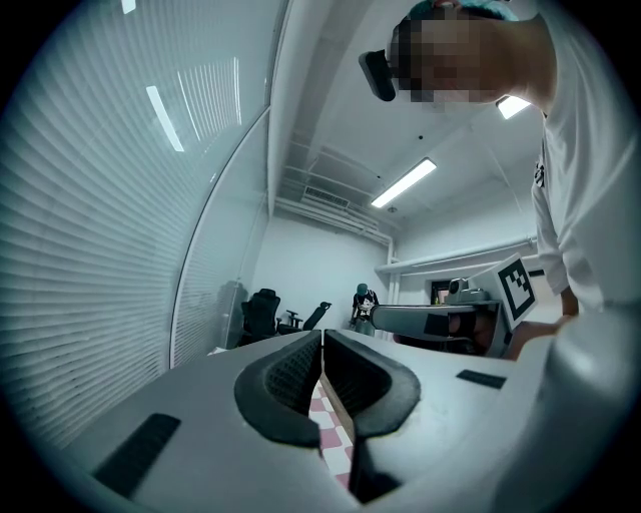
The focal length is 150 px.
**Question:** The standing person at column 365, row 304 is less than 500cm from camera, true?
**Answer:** Yes

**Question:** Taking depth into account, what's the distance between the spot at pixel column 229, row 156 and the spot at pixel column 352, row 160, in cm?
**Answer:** 217.5cm

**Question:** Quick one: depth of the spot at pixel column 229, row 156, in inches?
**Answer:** 24.7in

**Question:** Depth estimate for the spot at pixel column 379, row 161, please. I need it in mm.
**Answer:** 2136mm

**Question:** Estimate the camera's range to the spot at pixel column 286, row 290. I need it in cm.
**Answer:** 279.6cm

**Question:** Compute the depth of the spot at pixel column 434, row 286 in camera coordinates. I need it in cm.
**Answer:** 272.0cm

